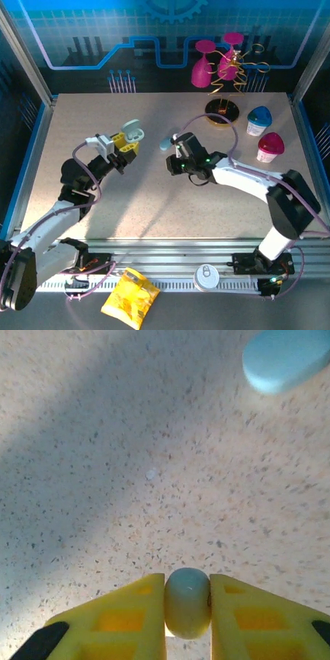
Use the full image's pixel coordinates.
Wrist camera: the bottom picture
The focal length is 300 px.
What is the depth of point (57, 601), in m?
0.226
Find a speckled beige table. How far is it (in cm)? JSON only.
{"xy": [92, 485], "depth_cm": 24.0}
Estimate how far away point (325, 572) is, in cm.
17.4
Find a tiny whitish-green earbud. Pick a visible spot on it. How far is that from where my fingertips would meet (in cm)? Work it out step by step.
Where the fingertips would meet: at (188, 591), depth ≈ 9.3 cm
Tiny whitish-green earbud: at (188, 608), depth ≈ 8.3 cm
Ahead = object depth - fingertip depth = 8.3 - 9.3 = -1.0 cm
Right of the fingertips ≈ 0.0 cm
Down from the fingertips ≈ 0.1 cm
Distance = sqrt(ahead^2 + right^2 + down^2) = sqrt((-1.0)^2 + 0.0^2 + 0.1^2) = 1.0 cm
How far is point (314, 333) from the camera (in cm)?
18.1
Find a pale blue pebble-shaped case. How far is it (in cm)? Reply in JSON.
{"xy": [289, 351], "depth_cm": 18.4}
